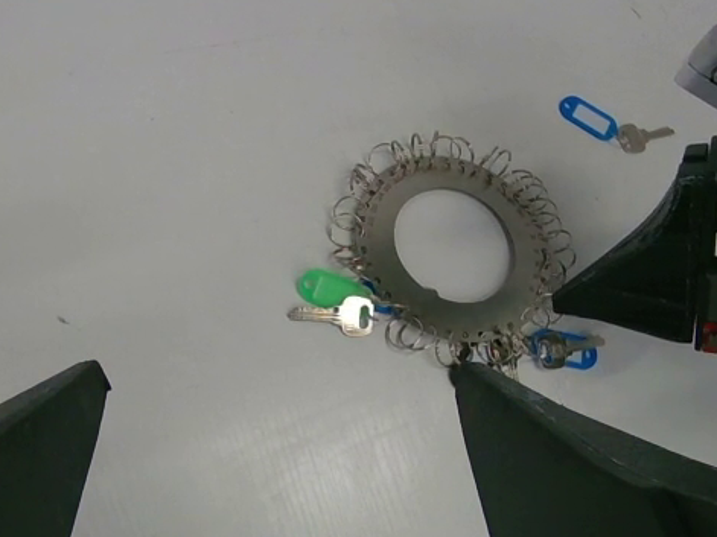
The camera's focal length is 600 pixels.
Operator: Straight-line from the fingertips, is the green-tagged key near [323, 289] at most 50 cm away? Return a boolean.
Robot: true
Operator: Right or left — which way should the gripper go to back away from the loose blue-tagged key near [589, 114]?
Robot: left
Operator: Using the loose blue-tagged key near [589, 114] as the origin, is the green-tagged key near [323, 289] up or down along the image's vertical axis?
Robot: down
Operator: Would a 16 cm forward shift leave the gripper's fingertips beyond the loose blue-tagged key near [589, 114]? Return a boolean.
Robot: false
